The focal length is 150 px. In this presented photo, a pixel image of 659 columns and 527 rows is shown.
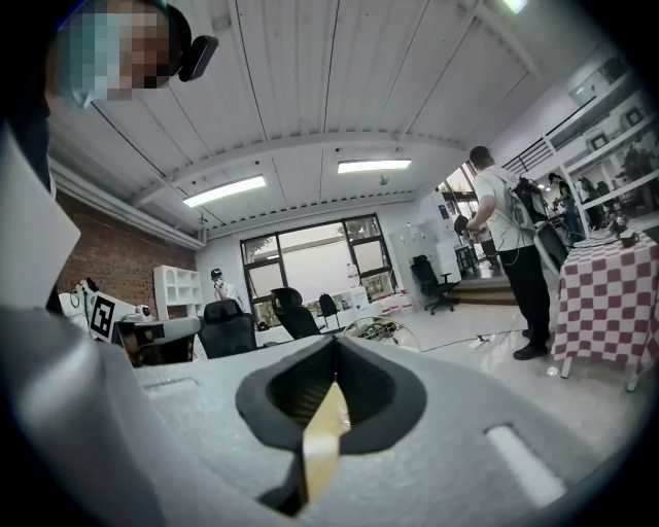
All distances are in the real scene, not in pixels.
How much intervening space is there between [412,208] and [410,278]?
2.30m

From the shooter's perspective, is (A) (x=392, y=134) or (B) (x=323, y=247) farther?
(B) (x=323, y=247)

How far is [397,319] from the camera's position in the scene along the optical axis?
307.6 centimetres

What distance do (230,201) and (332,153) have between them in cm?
208.9

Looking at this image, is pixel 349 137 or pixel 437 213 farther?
pixel 437 213

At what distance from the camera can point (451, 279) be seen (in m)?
3.30

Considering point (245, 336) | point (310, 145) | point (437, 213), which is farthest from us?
point (437, 213)

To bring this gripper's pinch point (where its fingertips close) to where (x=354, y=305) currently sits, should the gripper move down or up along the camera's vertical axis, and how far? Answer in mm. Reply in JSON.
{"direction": "down", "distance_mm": 838}

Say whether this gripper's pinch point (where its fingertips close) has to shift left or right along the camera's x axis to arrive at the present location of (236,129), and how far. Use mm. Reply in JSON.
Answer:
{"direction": "left", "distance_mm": 1128}

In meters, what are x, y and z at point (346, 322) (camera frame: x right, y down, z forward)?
(0.308, 1.380, 3.404)

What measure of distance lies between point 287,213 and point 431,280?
139.80 inches

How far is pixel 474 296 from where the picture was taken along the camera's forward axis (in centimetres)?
246.2

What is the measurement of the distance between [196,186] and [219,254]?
1.99 metres

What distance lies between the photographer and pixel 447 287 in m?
2.66

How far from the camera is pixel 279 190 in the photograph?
2.81 m

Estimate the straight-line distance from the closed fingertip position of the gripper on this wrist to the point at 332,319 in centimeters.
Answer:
359.8

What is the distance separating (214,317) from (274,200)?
260.5 centimetres

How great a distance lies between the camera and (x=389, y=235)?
3849 millimetres

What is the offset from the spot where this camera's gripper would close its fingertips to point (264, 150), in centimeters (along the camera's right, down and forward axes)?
(-86.1, -145.7, 153.3)

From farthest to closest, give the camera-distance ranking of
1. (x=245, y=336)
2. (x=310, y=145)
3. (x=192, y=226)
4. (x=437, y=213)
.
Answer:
(x=437, y=213)
(x=192, y=226)
(x=310, y=145)
(x=245, y=336)

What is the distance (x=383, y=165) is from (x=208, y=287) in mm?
4634

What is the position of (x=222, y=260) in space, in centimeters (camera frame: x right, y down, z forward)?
(-277.6, -2.5, 348.3)

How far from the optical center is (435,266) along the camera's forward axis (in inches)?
133.50

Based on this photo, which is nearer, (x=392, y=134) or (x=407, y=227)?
(x=392, y=134)

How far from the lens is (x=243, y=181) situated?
1.79 m

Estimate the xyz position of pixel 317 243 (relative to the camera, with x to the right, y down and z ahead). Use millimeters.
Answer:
(-393, -477, 3997)

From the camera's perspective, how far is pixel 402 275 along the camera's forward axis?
3.64m
